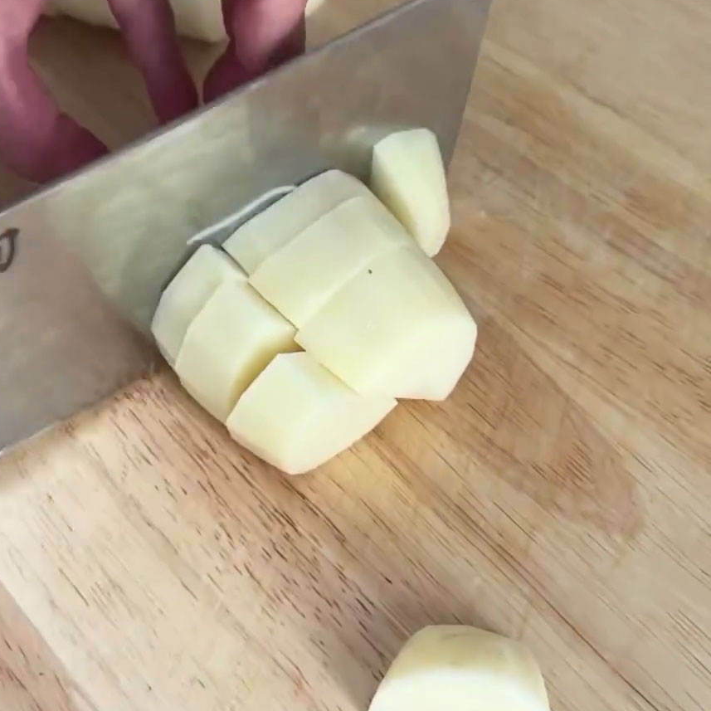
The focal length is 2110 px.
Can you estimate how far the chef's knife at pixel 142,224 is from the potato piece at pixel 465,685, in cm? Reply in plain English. Around 13.0 cm.
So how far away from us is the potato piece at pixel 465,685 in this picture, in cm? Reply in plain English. It's about 46.3 cm away.
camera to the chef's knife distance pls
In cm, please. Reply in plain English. The chef's knife sits about 49.9 cm away.
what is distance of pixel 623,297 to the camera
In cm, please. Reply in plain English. Maybe 54.9 cm.
